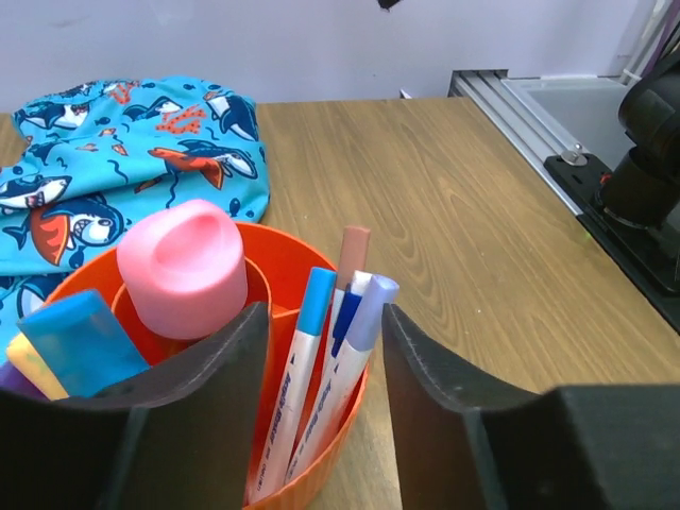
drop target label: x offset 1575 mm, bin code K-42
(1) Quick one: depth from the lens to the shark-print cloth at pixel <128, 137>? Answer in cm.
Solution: From where the picture was taken, the shark-print cloth at pixel <128, 137> is about 35.4 cm away.
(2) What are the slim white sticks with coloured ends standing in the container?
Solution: They are marker pens with coloured caps.
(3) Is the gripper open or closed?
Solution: It is open.
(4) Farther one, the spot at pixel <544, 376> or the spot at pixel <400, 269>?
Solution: Comparing the spot at pixel <544, 376> with the spot at pixel <400, 269>, the object at greater depth is the spot at pixel <400, 269>.
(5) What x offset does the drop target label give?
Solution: The label gives an x offset of 1575 mm.
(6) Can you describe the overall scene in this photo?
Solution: A dark two-fingered gripper reaches over an orange container holding markers and other colourful items on a wooden tabletop. A blue cloth printed with sharks lies behind it on the left. Black equipment and a metal rail are at the right edge, with a pale wall behind the table.
